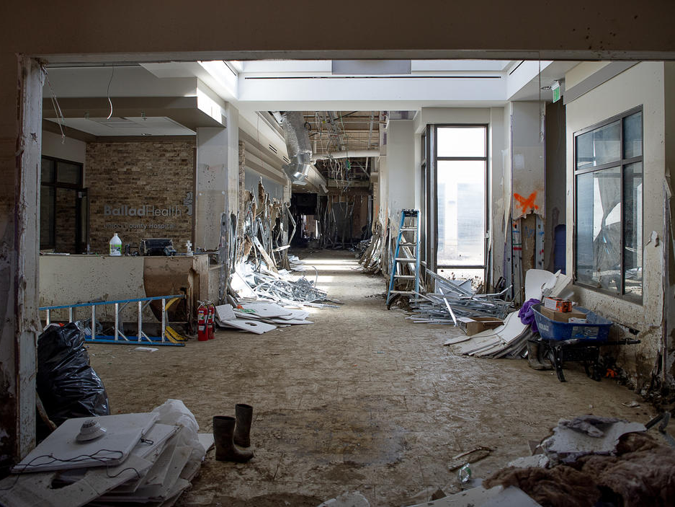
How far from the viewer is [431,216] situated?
930cm

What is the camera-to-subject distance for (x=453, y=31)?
2.97 metres

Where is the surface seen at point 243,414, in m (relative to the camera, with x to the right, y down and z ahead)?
(-0.60, 1.03, 3.22)

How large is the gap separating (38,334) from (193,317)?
3938mm

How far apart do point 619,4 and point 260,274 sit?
359 inches

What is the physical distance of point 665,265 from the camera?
4.20 meters

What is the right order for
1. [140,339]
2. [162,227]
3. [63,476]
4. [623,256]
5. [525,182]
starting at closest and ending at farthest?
[63,476]
[623,256]
[140,339]
[525,182]
[162,227]

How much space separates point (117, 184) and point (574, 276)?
9160 millimetres

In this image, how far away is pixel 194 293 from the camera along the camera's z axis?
23.4 feet

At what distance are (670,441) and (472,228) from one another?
6.21 metres

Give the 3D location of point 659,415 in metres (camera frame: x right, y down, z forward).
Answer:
(2.45, 1.23, 3.85)

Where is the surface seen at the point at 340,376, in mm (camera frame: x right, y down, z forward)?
(28, 1219, 4981)

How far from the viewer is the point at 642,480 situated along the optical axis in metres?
2.43

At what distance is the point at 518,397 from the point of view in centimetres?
440

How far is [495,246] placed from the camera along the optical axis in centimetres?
886

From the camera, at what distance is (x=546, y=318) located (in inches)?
202

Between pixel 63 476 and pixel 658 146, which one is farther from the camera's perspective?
pixel 658 146

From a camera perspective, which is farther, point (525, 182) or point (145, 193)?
point (145, 193)

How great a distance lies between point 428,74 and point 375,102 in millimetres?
983

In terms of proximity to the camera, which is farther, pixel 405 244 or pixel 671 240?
pixel 405 244

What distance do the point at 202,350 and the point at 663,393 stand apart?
479cm

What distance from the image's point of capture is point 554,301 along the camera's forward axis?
528cm

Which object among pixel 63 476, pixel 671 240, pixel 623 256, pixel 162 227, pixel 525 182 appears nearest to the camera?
pixel 63 476
